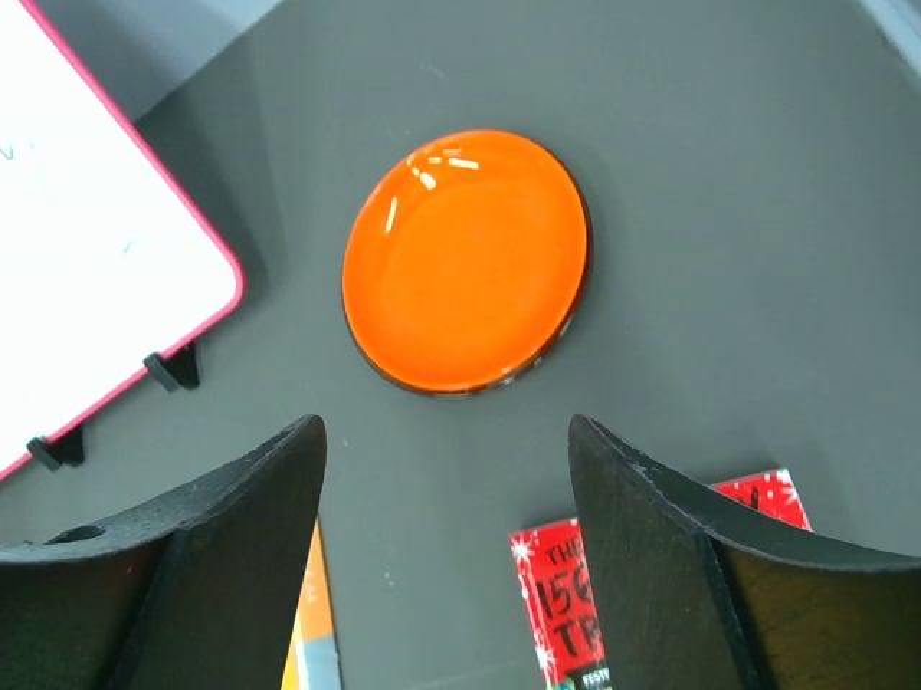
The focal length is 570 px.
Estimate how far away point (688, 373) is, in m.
0.274
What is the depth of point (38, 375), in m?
0.424
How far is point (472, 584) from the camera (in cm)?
30.2
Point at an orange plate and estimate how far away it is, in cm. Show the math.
Location: (465, 265)
Edges: (465, 132), (465, 391)
Size in pixels = 391 - 132 = 259 px
True size: about 15.1 cm
Depth = focal length * true size / size in pixels = 570 * 15.1 / 259 = 33.2 cm
